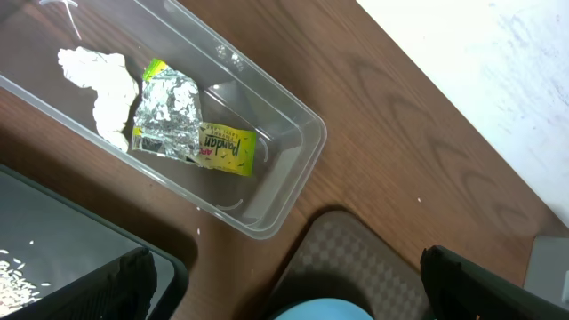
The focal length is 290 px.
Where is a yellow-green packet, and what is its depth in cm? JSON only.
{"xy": [227, 149], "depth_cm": 33.0}
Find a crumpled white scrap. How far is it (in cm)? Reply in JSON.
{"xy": [100, 78], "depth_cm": 26.8}
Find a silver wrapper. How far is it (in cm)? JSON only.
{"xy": [169, 116], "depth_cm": 29.1}
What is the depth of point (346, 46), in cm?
45.0
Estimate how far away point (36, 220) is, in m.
0.26
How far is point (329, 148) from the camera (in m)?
0.41
